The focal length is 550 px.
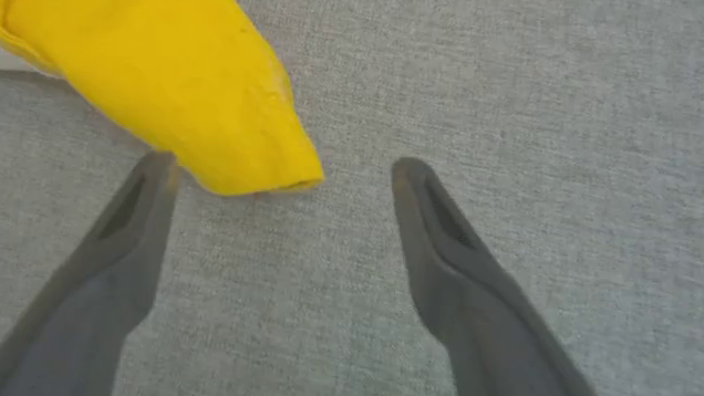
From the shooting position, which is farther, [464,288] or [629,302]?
[629,302]

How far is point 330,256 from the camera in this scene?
0.513ft

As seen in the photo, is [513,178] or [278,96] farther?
[513,178]

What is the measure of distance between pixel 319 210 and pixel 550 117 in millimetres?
75

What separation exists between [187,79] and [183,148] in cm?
1.8

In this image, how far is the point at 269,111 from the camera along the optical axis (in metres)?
0.139

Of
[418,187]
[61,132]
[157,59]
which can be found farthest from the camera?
[61,132]

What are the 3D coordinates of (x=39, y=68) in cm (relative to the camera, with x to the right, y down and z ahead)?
(-8.8, -3.6, 14.0)

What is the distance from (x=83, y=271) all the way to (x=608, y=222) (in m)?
0.142

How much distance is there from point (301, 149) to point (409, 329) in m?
0.055

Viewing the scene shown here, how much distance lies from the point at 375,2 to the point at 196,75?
0.072m

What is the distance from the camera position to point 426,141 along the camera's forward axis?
0.167 metres

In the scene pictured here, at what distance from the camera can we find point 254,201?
158mm

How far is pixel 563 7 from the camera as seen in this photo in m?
0.183

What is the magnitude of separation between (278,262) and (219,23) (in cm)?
6.8

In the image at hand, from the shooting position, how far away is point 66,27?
0.131m

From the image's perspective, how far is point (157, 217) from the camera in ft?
0.289

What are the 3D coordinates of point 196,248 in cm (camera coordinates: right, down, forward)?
(-4.4, 1.4, 15.3)

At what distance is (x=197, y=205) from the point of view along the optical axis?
6.13 inches

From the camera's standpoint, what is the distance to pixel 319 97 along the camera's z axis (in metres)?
0.167

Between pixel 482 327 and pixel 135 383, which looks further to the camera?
pixel 135 383

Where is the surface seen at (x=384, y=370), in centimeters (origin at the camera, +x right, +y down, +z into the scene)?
(0.8, 4.3, 15.1)

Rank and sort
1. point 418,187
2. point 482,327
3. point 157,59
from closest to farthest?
point 482,327 < point 418,187 < point 157,59
